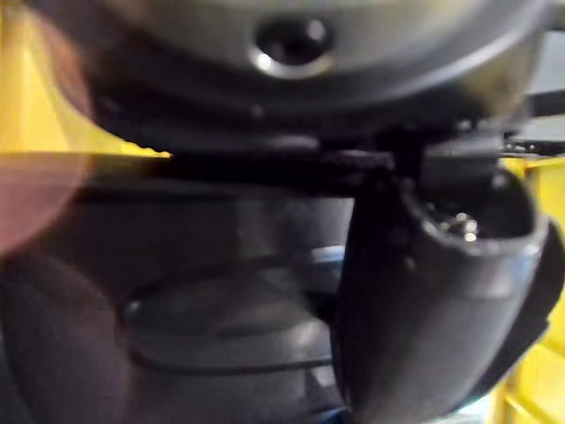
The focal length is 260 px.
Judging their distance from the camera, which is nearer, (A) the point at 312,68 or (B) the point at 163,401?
(A) the point at 312,68

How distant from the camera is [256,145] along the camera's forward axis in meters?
0.057

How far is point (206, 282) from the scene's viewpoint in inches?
3.38

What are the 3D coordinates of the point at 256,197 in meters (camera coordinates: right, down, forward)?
(-0.011, -0.008, 0.077)

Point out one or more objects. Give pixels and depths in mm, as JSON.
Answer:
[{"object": "housing", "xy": [177, 300], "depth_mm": 92}]

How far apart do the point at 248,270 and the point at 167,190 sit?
3.4 cm

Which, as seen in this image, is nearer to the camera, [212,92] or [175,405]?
[212,92]

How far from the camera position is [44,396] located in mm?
130

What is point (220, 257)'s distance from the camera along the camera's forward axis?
0.081 metres

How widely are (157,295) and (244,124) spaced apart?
2.86 inches

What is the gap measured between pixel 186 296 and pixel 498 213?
8.8 cm

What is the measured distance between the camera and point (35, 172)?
0.241 ft

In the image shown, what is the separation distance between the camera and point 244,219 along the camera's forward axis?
0.253 feet

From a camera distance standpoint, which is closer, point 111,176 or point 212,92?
point 212,92

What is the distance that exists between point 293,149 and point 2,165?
3.11 inches

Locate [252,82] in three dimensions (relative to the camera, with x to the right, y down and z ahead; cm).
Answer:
(-0.7, -2.4, 4.5)

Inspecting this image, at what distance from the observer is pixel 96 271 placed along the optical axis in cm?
9.6

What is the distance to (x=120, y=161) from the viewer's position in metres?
0.076
